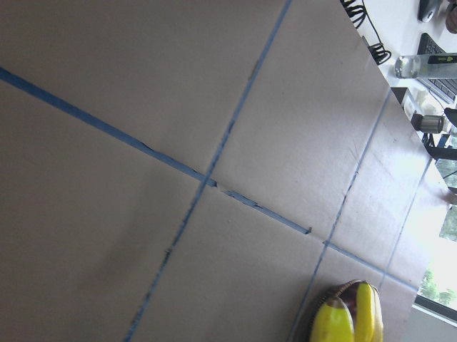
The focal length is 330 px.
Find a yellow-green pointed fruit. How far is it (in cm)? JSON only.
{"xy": [364, 304], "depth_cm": 72.8}
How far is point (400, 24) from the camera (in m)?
0.933
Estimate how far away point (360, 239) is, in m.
0.813
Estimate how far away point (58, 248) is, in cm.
35.2
